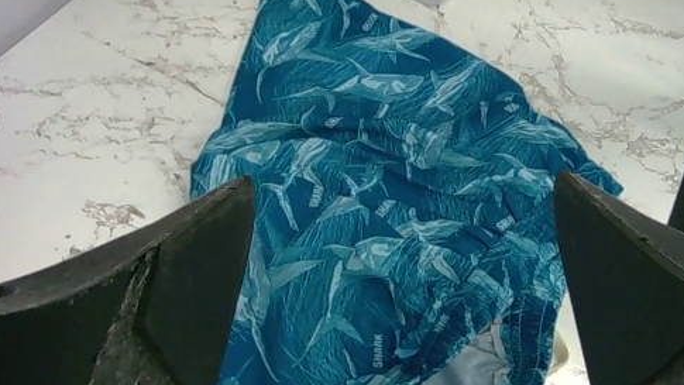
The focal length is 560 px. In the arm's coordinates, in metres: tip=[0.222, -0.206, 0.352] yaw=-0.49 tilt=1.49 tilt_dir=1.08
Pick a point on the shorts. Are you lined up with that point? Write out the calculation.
Shorts: at (373, 160)
Going straight down, the gripper lands at: (419, 380)
Gap right in the picture ≈ -0.039 m
Gap up in the picture ≈ 0.189 m
Picture right, in the arm's axes = (cos(yaw), sin(yaw)) = (cos(-0.49), sin(-0.49)) = (0.882, -0.471)
Picture up, in the arm's axes = (-sin(yaw), cos(yaw)) = (0.471, 0.882)
Move = gap right × picture right + gap up × picture up = -0.039 × (0.882, -0.471) + 0.189 × (0.471, 0.882) = (0.055, 0.185) m
Goal = tip + move = (0.222, -0.206) + (0.055, 0.185) = (0.277, -0.021) m
Distance to move = √(0.055² + 0.185²) = 0.193 m
Lined up (within 0.02 m)? 0.193 ≥ 0.02, so no
